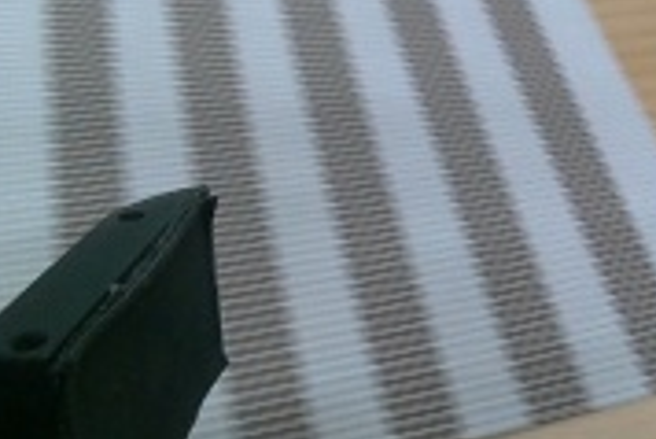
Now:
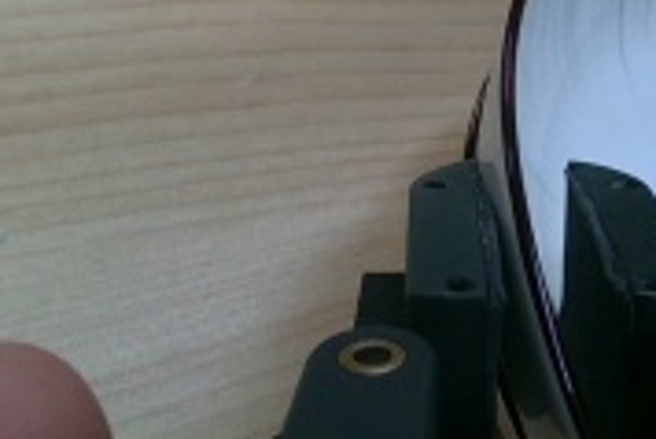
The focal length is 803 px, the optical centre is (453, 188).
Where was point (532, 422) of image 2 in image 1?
on the gripper
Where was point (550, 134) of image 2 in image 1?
out of view
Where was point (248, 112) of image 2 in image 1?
out of view
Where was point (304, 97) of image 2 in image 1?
out of view
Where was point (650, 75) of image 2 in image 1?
out of view
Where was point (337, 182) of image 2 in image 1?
out of view
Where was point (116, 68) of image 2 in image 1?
out of view
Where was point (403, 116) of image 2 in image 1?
out of view
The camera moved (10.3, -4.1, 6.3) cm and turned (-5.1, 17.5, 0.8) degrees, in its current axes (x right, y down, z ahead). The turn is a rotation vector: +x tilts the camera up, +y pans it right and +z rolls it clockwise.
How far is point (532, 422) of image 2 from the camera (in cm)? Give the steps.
Match in image 1: it moves with the camera, so can't triangulate
Depth ~ 8.8 cm
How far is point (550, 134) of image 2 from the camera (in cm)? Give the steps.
Match in image 1: out of view, so can't triangulate
Depth ~ 15.8 cm
